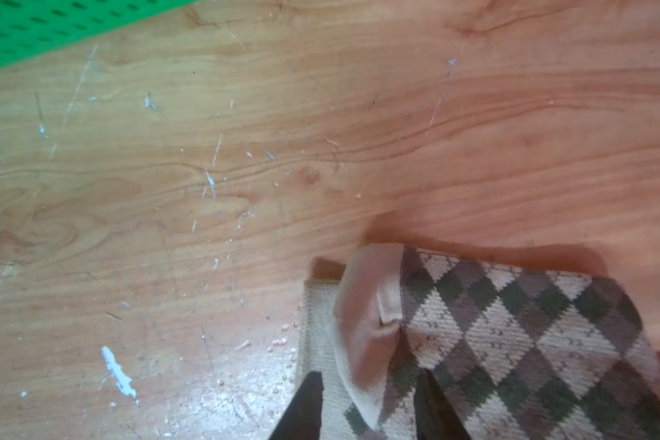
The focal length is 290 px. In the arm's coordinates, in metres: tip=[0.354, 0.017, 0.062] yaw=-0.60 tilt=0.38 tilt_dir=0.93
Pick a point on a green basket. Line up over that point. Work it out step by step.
Green basket: at (33, 13)
Going straight down, the gripper lands at: (370, 340)
Gap right in the picture ≈ -0.120 m
Gap up in the picture ≈ 0.119 m
Picture right, in the arm's axes = (cos(yaw), sin(yaw)) = (cos(-0.60), sin(-0.60)) = (0.825, -0.565)
Picture up, in the arm's axes = (-sin(yaw), cos(yaw)) = (0.565, 0.825)
Move = gap right · picture right + gap up · picture up = -0.120 · (0.825, -0.565) + 0.119 · (0.565, 0.825) = (-0.032, 0.166) m
Target = tip + move = (0.354, 0.017) + (-0.032, 0.166) = (0.322, 0.183) m
Length of the move = √((-0.032)² + 0.166²) = 0.169 m
Already lined up (within 0.02 m)? 0.169 ≥ 0.02, so no
